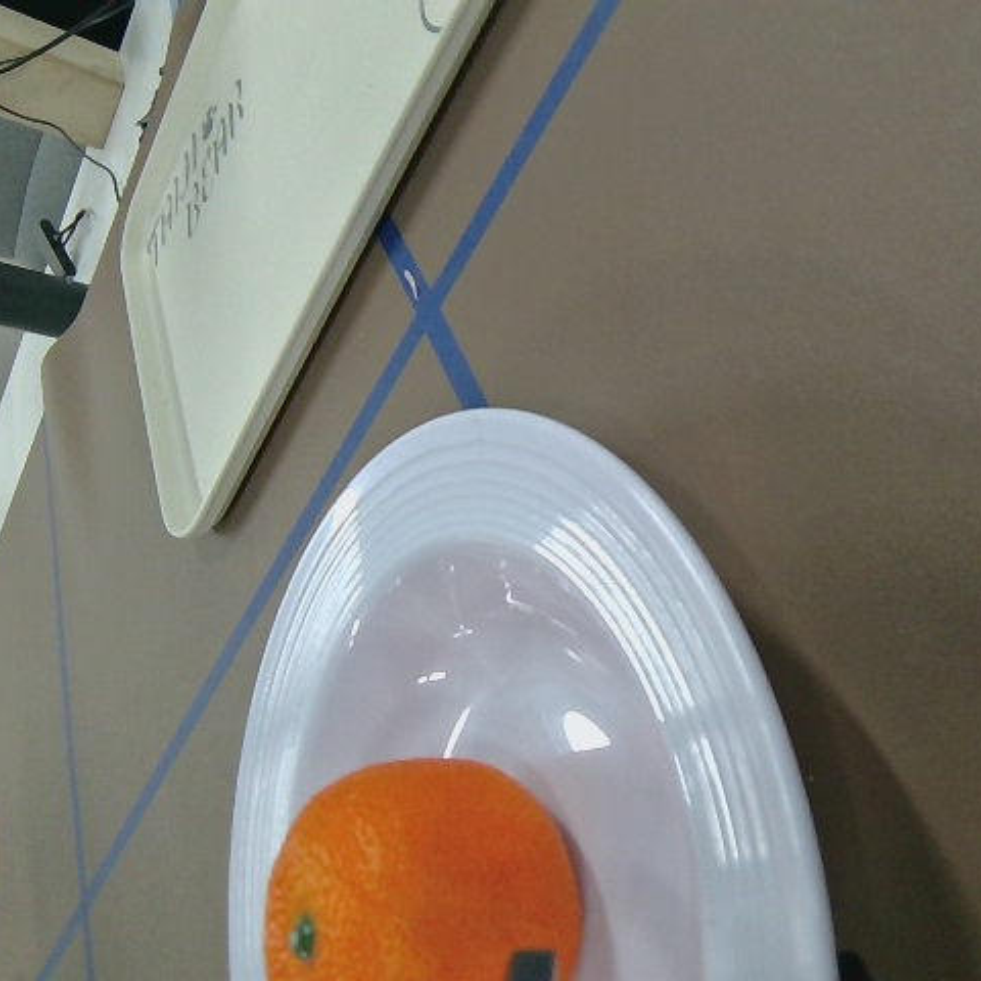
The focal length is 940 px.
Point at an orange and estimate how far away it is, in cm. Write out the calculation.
Pixel: (422, 869)
Opposite edges: (274, 869), (573, 869)
Span in pixels = 573 − 274 = 299 px
Real span ≈ 6.1 cm
Depth = focal length × real span / span in pixels = 940 × 6.1 / 299 = 19.2 cm
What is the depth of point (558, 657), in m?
0.215
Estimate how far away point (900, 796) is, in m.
0.169
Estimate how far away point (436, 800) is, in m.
0.196
